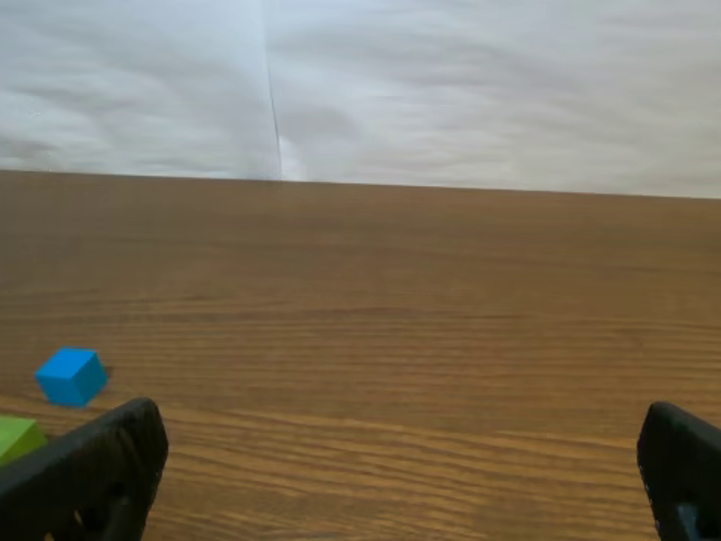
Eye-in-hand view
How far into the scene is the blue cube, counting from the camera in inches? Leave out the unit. 12.5
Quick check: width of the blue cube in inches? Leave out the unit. 1.6
